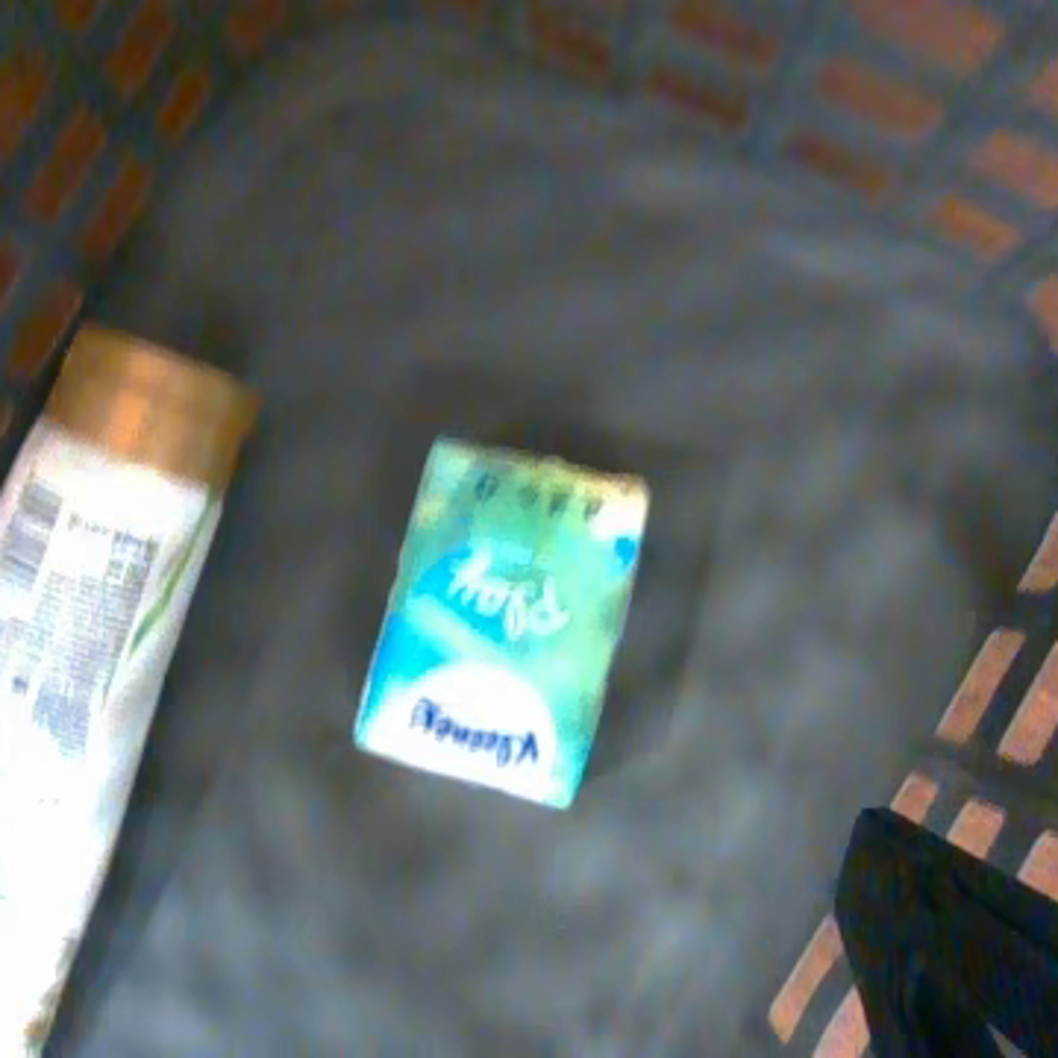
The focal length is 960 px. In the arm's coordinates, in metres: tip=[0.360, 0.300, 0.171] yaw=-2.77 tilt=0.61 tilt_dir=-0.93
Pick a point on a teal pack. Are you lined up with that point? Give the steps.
Teal pack: pixel (501, 624)
Spot straight below the gripper: (488, 753)
Offset right in the image: about 0.003 m
Offset up in the image: about 0.029 m
Image right, in the arm's axes = (cos(yaw), sin(yaw)) = (cos(-2.77), sin(-2.77)) = (-0.932, -0.363)
Image up, in the arm's axes = (-sin(yaw), cos(yaw)) = (0.363, -0.932)
Move = offset right * image right + offset up * image up = 0.003 * (-0.932, -0.363) + 0.029 * (0.363, -0.932) = (0.008, -0.028) m
Goal = tip + move = (0.360, 0.300) + (0.008, -0.028) = (0.368, 0.272) m
Distance to move = sqrt(0.008^2 + (-0.028)^2) = 0.029 m
Lined up (within 0.02 m)? 0.029 >= 0.02, so no
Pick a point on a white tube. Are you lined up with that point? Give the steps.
White tube: pixel (54, 648)
Spot straight below the gripper: (488, 753)
Offset right in the image: about -0.103 m
Offset up in the image: about 0.023 m
Image right, in the arm's axes = (cos(yaw), sin(yaw)) = (cos(-2.77), sin(-2.77)) = (-0.932, -0.363)
Image up, in the arm's axes = (-sin(yaw), cos(yaw)) = (0.363, -0.932)
Move = offset right * image right + offset up * image up = -0.103 * (-0.932, -0.363) + 0.023 * (0.363, -0.932) = (0.104, 0.016) m
Goal = tip + move = (0.360, 0.300) + (0.104, 0.016) = (0.464, 0.316) m
Distance to move = sqrt(0.104^2 + 0.016^2) = 0.105 m
Lined up (within 0.02 m)? 0.105 >= 0.02, so no
